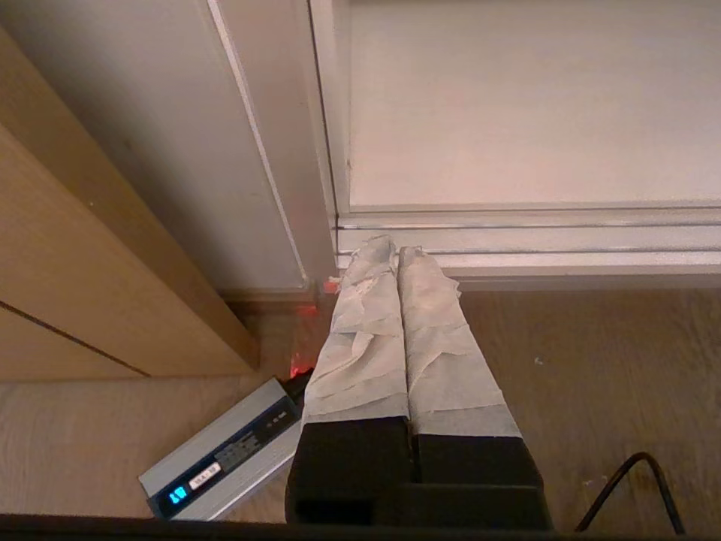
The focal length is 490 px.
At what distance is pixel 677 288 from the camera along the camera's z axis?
73.5 cm

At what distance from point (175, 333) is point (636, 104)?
29.85 inches

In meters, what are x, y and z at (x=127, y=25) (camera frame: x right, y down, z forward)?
(-0.153, -0.160, 0.316)

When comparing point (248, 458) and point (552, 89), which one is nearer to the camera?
point (248, 458)

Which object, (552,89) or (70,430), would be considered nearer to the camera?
(70,430)

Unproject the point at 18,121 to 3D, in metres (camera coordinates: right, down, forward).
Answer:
(-0.182, -0.079, 0.253)

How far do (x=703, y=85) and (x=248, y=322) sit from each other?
2.640 ft

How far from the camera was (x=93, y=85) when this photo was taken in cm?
35.7

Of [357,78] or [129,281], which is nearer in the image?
[129,281]

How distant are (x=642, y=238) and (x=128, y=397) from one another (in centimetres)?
73.9

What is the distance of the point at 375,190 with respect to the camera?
70.3 cm

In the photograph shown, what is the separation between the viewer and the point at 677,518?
1.921 feet

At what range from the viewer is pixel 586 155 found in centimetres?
74.3

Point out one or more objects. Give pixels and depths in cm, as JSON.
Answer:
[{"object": "grey power brick", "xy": [221, 462], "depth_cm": 55.7}, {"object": "floor track", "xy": [577, 240], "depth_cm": 68.8}]

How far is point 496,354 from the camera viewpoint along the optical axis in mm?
681

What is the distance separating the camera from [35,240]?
0.334m

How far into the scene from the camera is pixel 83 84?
35.5 cm

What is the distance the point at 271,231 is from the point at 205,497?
30.8 centimetres
